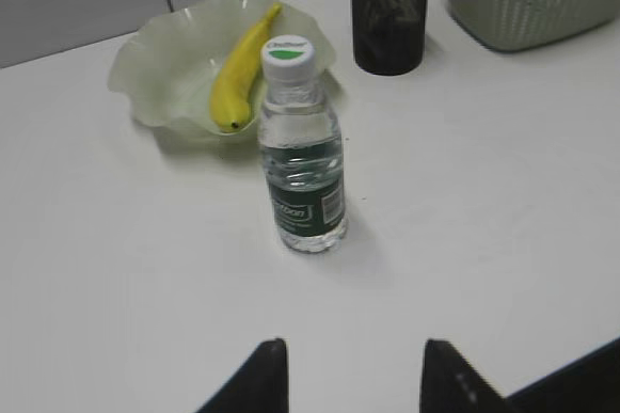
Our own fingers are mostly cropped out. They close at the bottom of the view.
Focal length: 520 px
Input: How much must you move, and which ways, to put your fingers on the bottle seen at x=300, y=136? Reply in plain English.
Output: To land the fingertips on the bottle seen at x=300, y=136, translate the gripper 1.2 inches to the left, 0.6 inches up and 9.1 inches forward.
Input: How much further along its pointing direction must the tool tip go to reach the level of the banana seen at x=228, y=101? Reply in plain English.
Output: Measured along the approach axis, the fingertips are short of the banana seen at x=228, y=101 by 14.4 inches.
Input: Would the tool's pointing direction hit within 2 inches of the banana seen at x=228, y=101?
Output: Nope
